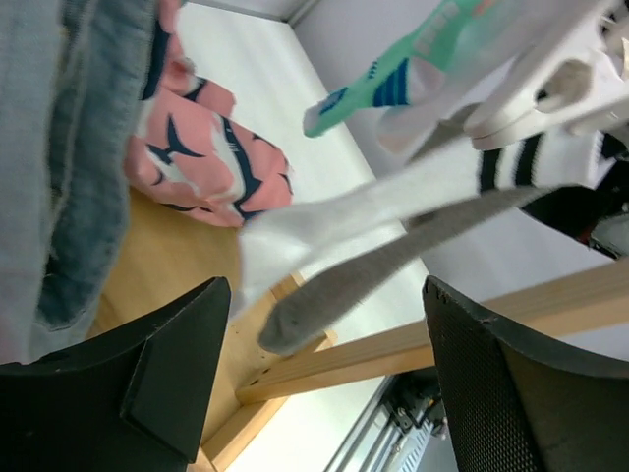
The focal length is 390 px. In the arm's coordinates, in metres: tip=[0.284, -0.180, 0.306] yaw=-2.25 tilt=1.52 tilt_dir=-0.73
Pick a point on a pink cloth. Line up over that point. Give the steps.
Pink cloth: at (216, 156)
Going straight down, the gripper lands at: (94, 404)
Offset right in the picture ≈ 0.002 m
Offset up in the picture ≈ 0.197 m
Picture right, in the arm's axes = (cos(yaw), sin(yaw)) = (cos(-2.25), sin(-2.25)) = (-0.628, -0.778)
Picture up, in the arm's axes = (-sin(yaw), cos(yaw)) = (0.778, -0.628)
Move = offset right × picture right + offset up × picture up = 0.002 × (-0.628, -0.778) + 0.197 × (0.778, -0.628) = (0.152, -0.125) m
New position = tip + move = (0.284, -0.180) + (0.152, -0.125) = (0.436, -0.305) m
Length of the move = √(0.152² + (-0.125)²) = 0.197 m
Already lined up (within 0.02 m)? 0.197 ≥ 0.02, so no
